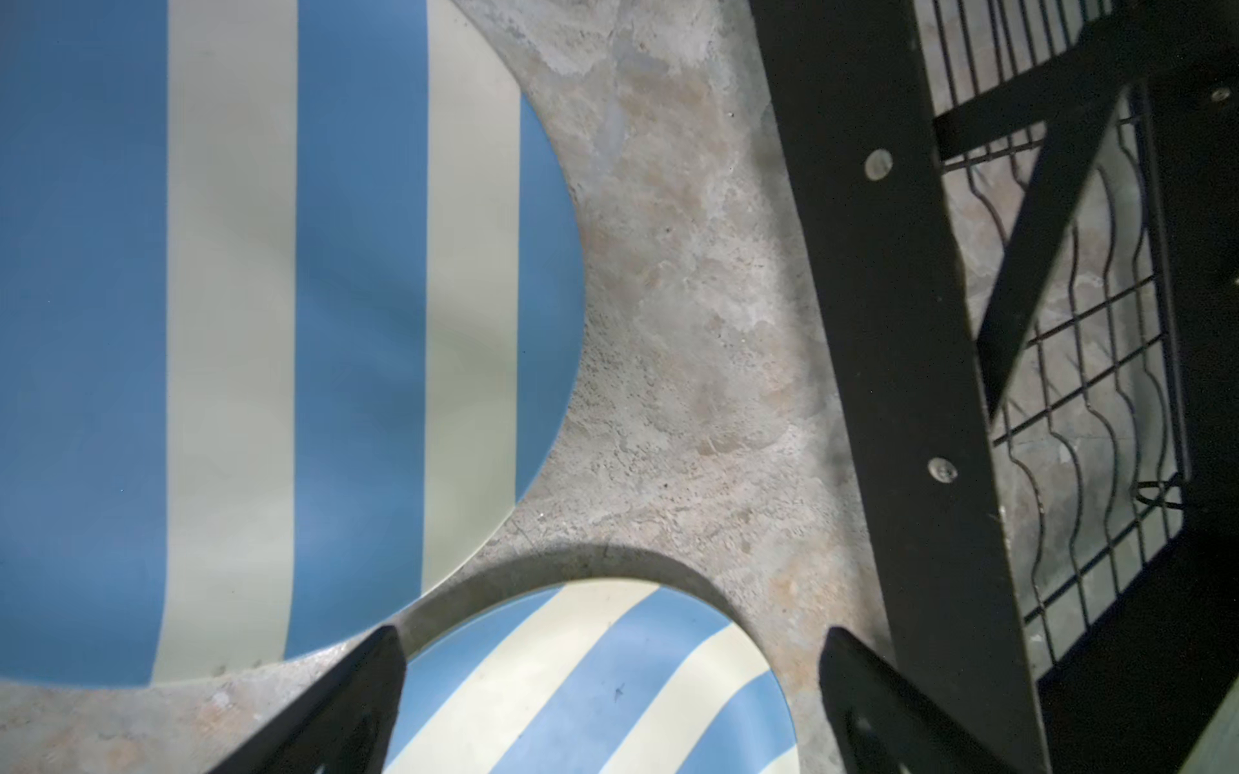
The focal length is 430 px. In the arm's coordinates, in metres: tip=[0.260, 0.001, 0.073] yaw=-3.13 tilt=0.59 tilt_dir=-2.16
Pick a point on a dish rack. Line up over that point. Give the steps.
Dish rack: pixel (1039, 170)
Spot straight below the gripper: (546, 544)
Offset right in the picture ≈ 0.103 m
Offset up in the picture ≈ 0.102 m
Picture right, in the arm's axes = (cos(yaw), sin(yaw)) = (cos(-3.13), sin(-3.13)) = (-1.000, -0.012)
Picture up, in the arm's axes = (-sin(yaw), cos(yaw)) = (0.012, -1.000)
Move = offset right × picture right + offset up × picture up = 0.103 × (-1.000, -0.012) + 0.102 × (0.012, -1.000) = (-0.102, -0.103) m
New position = tip + move = (0.260, 0.001) + (-0.102, -0.103) = (0.158, -0.102) m
Length of the move = √((-0.102)² + (-0.103)²) = 0.145 m
Lined up before the move (within 0.02 m)? 0.145 ≥ 0.02, so no
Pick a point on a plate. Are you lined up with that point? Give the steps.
Plate: pixel (294, 283)
Spot straight below the gripper: (546, 544)
Offset right in the picture ≈ -0.076 m
Offset up in the picture ≈ 0.081 m
Picture right, in the arm's axes = (cos(yaw), sin(yaw)) = (cos(-3.13), sin(-3.13)) = (-1.000, -0.012)
Picture up, in the arm's axes = (-sin(yaw), cos(yaw)) = (0.012, -1.000)
Move = offset right × picture right + offset up × picture up = -0.076 × (-1.000, -0.012) + 0.081 × (0.012, -1.000) = (0.077, -0.080) m
New position = tip + move = (0.260, 0.001) + (0.077, -0.080) = (0.337, -0.079) m
Length of the move = √(0.077² + (-0.080)²) = 0.111 m
Lined up (within 0.02 m)? 0.111 ≥ 0.02, so no
